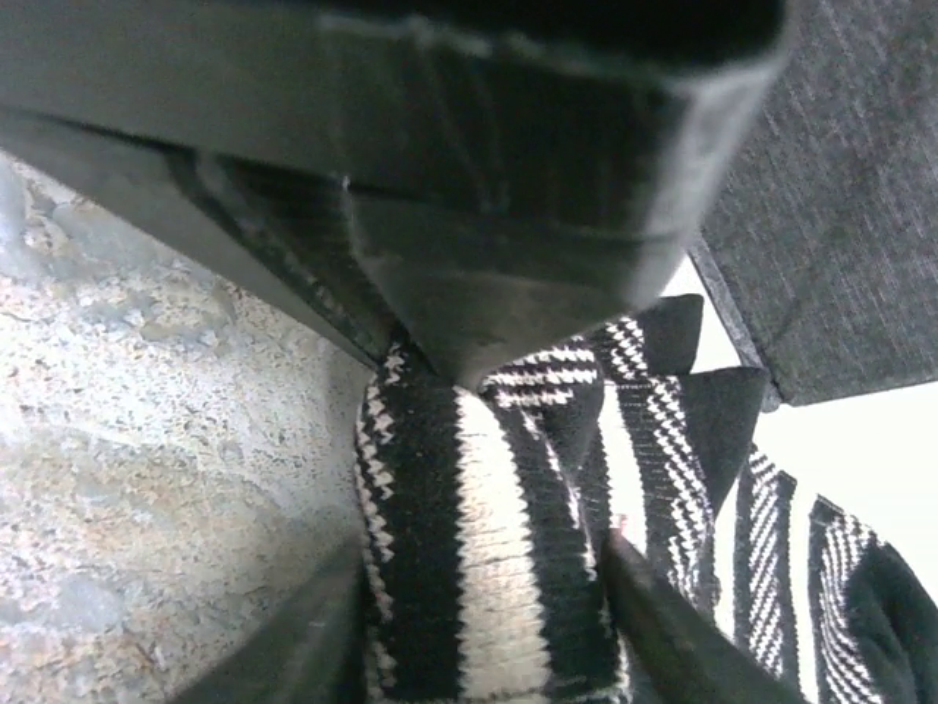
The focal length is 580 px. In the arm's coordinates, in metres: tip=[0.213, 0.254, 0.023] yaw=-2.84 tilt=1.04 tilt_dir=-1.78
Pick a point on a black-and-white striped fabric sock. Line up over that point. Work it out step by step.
Black-and-white striped fabric sock: at (493, 492)
Where the gripper would land: (486, 562)
Offset right in the picture ≈ -0.014 m
Offset up in the picture ≈ 0.009 m
Picture right, in the arm's axes = (cos(yaw), sin(yaw)) = (cos(-2.84), sin(-2.84)) = (-0.955, -0.297)
Picture up, in the arm's axes = (-sin(yaw), cos(yaw)) = (0.297, -0.955)
Move = offset right * picture right + offset up * picture up = -0.014 * (-0.955, -0.297) + 0.009 * (0.297, -0.955) = (0.016, -0.004) m
Goal = tip + move = (0.213, 0.254) + (0.016, -0.004) = (0.229, 0.250) m
Length of the move = sqrt(0.016^2 + (-0.004)^2) = 0.016 m
Lined up before moving (within 0.02 m)? 0.016 < 0.02, so yes
